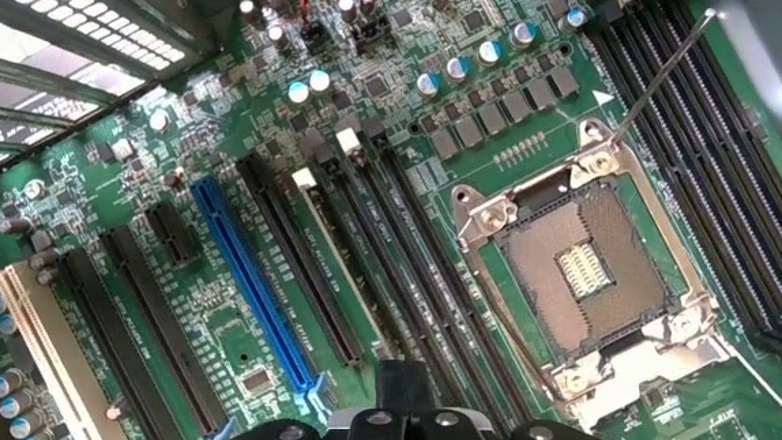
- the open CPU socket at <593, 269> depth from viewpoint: 8.3 in
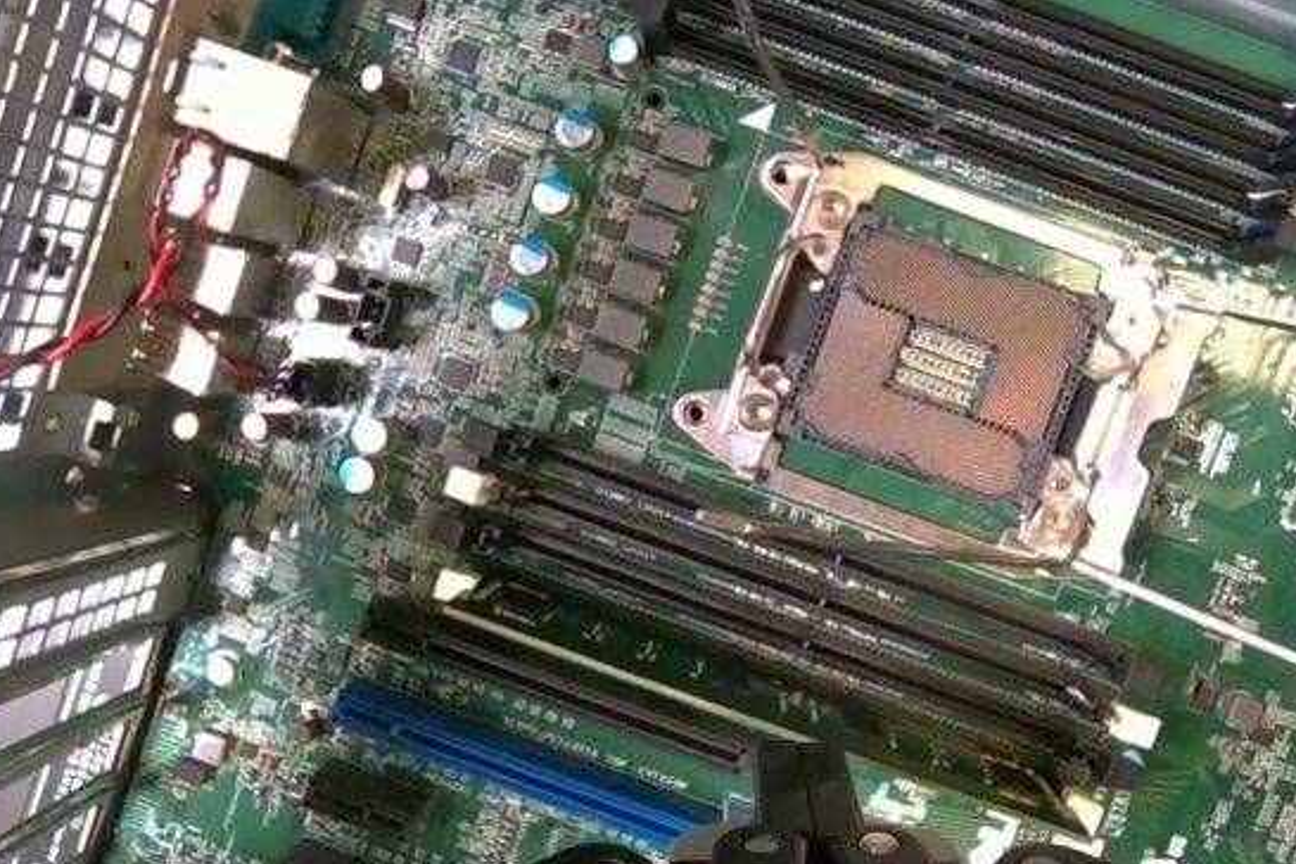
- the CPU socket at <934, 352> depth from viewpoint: 8.3 in
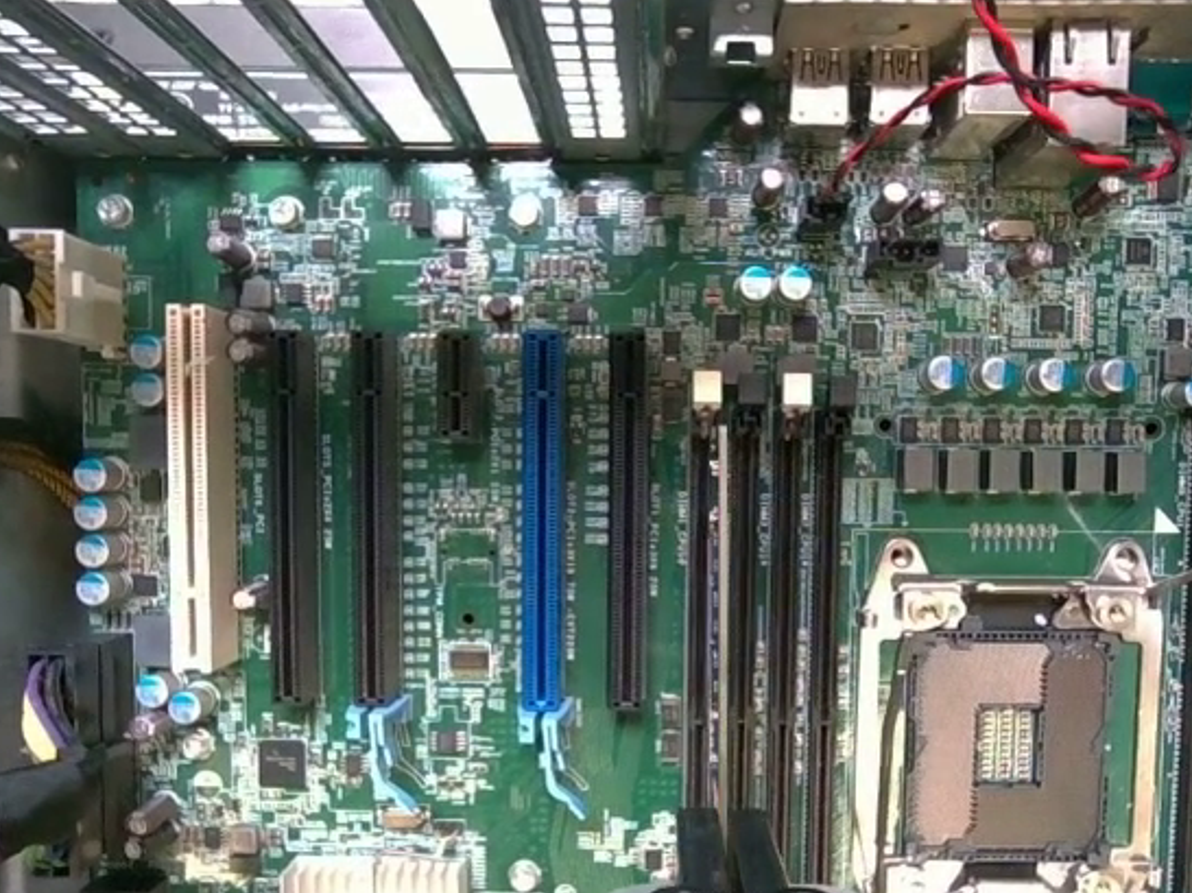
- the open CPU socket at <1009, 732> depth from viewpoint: 8.5 in
